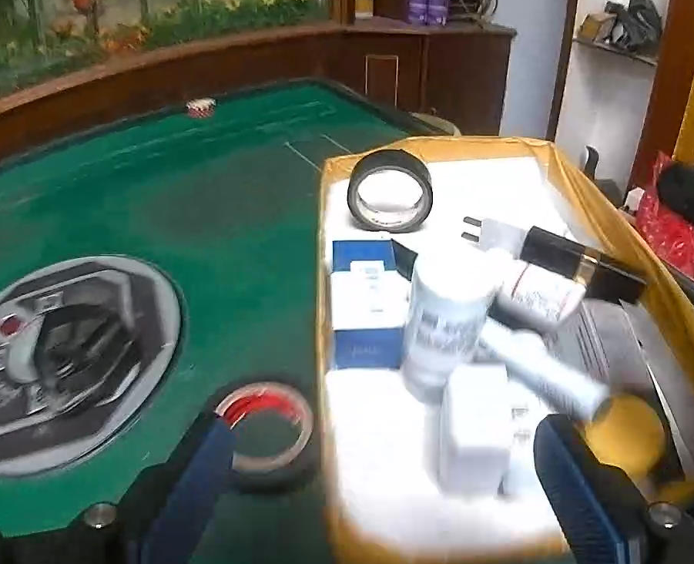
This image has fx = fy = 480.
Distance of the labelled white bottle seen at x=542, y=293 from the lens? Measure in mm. 245
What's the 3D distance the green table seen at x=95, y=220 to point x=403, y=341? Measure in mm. 319
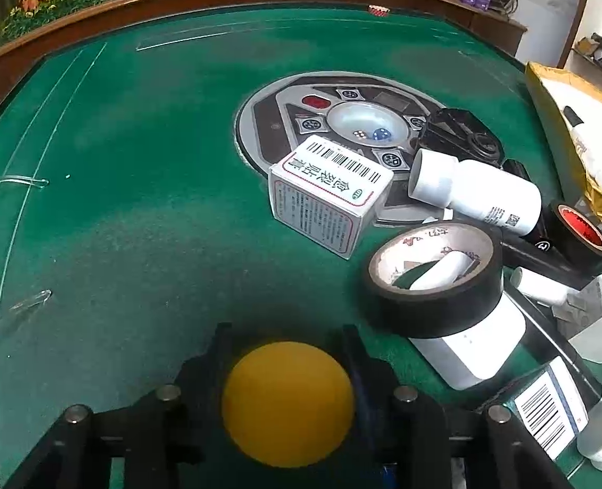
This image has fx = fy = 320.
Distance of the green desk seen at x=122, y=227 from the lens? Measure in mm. 161
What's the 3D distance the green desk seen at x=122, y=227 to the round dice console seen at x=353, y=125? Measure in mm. 174
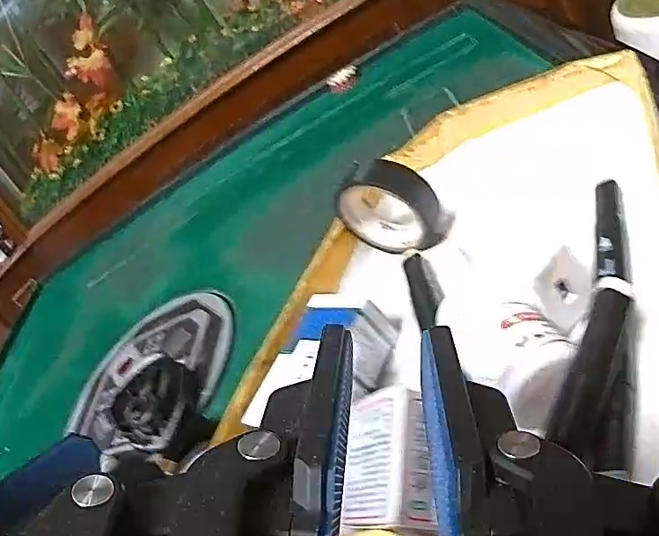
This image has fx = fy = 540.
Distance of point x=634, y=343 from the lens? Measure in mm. 171
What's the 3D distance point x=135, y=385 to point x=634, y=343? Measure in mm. 318
